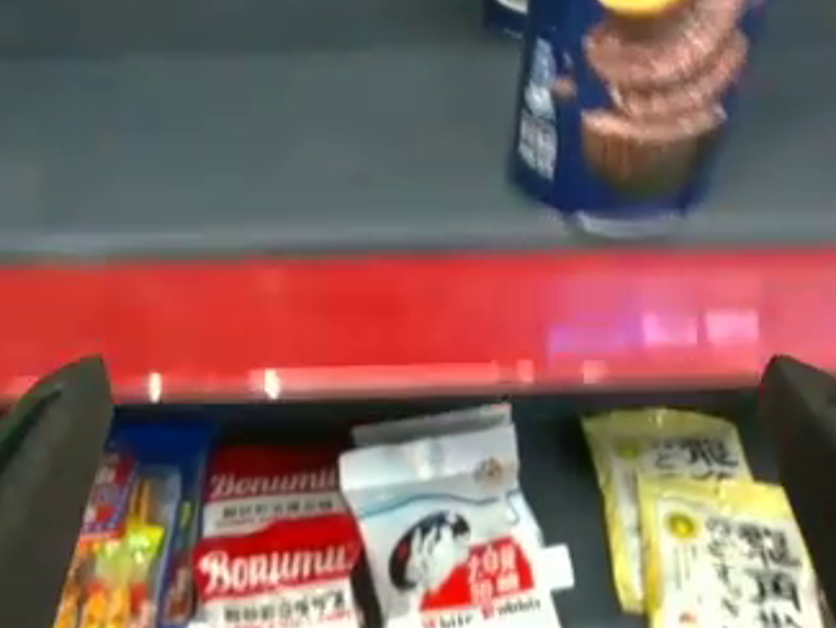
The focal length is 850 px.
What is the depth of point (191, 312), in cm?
26.1
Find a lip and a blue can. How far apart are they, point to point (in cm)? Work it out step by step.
Lip: at (392, 312), depth: about 26.1 cm
Blue can: at (639, 68), depth: about 22.5 cm
Gap in the image plane: about 8.9 cm
Depth gap = 26.1 - 22.5 = 3.6 cm
Total distance = sqrt(gap in the image plane^2 + depth gap^2) = sqrt(8.9^2 + 3.6^2) = 9.6 cm
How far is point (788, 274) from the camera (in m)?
0.26
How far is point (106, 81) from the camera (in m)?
0.35
